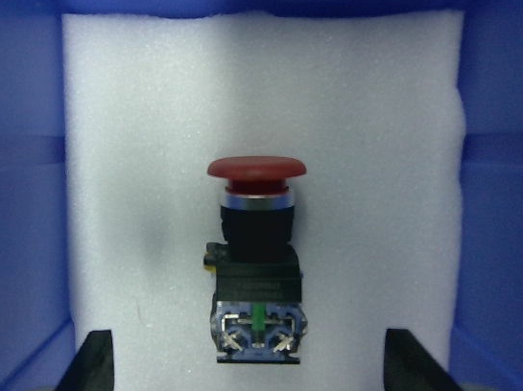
Along the gripper frame's vertical axis, how far is the red button from where the gripper points? up 58mm
The red button — how far ahead of the fingertips along the approach axis? about 13mm
